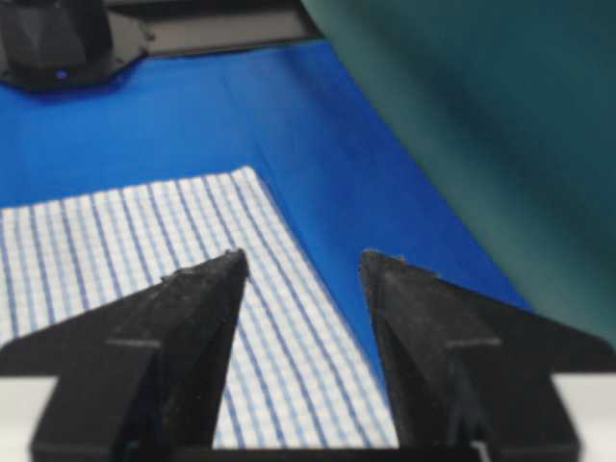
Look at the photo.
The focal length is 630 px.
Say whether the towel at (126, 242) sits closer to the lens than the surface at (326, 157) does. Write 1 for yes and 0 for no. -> 1
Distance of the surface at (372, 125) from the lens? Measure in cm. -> around 60.0 cm
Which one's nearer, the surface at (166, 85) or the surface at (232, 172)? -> the surface at (232, 172)
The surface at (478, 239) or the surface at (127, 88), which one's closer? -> the surface at (478, 239)
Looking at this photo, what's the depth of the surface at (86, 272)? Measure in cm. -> around 42.8 cm
